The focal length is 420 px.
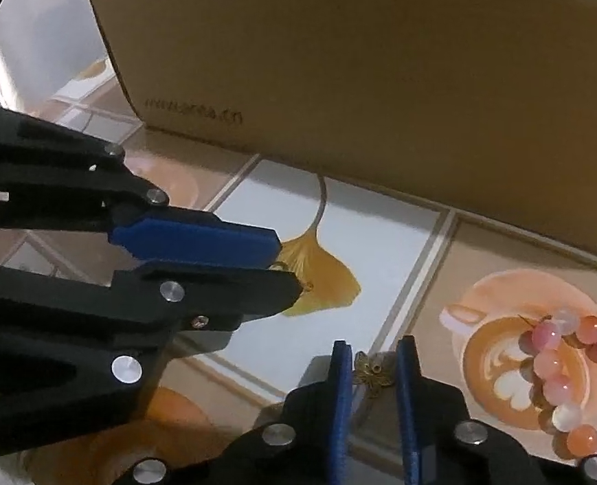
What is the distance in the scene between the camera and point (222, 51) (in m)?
0.162

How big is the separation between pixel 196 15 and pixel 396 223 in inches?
4.69

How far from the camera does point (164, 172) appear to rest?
8.31 inches

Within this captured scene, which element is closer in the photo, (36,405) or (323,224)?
(36,405)

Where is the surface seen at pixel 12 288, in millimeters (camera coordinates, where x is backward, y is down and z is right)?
(-77, 9, -64)

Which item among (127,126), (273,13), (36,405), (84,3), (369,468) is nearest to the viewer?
(36,405)

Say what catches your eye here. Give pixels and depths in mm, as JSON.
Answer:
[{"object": "small gold butterfly charm", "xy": [375, 376], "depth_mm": 125}]

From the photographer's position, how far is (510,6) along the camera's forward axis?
9.0 centimetres

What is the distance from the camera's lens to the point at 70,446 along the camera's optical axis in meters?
0.124

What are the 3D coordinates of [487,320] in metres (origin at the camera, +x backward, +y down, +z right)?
(-0.130, 0.026, 0.063)

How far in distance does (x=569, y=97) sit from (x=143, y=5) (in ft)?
0.578

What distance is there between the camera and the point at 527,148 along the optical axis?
12.2cm

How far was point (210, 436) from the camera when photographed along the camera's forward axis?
0.121m

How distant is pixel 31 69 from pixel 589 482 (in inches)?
57.99

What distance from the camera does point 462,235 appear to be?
15.4 cm

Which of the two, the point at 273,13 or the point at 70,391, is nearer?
the point at 70,391

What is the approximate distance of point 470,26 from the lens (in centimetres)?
10.2
